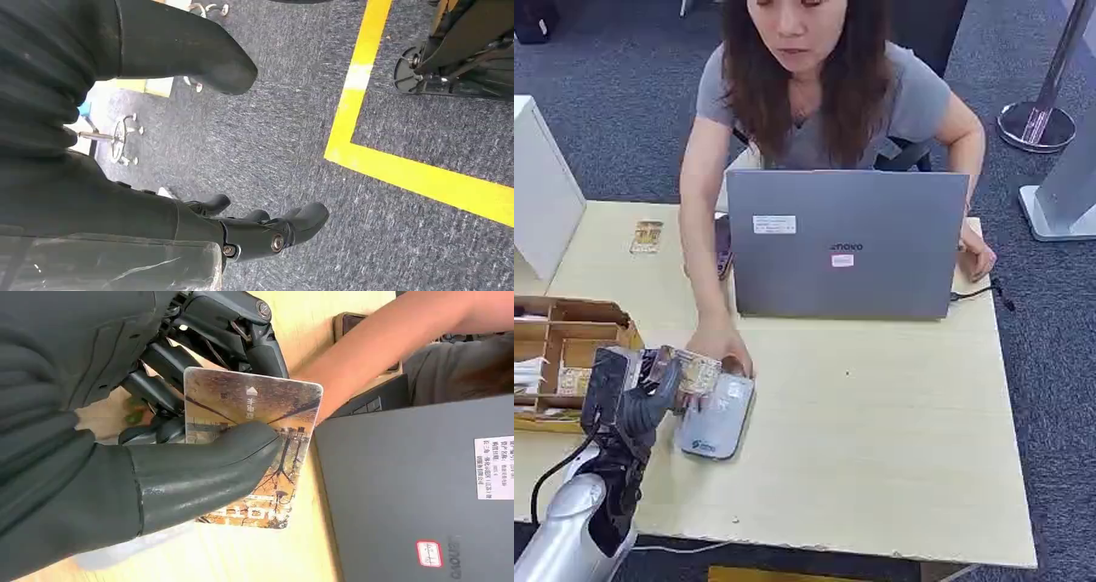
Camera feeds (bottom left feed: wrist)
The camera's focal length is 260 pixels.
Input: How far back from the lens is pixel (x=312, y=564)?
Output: 32.3 centimeters
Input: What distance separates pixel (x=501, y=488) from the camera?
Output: 23.3 centimeters
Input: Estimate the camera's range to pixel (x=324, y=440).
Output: 30.4 centimeters
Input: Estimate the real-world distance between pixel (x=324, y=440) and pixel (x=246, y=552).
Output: 14.9 centimeters
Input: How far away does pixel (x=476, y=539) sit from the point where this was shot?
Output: 25.3 centimeters
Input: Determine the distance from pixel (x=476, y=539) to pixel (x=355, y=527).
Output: 11.6 centimeters
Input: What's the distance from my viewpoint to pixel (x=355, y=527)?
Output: 31.6 centimeters
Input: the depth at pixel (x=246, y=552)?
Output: 25.1 centimeters
